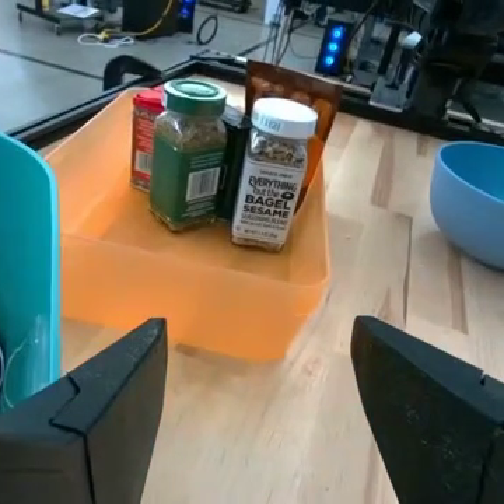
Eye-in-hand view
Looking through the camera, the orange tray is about 9.2 inches away.
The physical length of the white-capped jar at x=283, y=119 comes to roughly 4.3 inches.
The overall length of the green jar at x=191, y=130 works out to 4.3 inches.
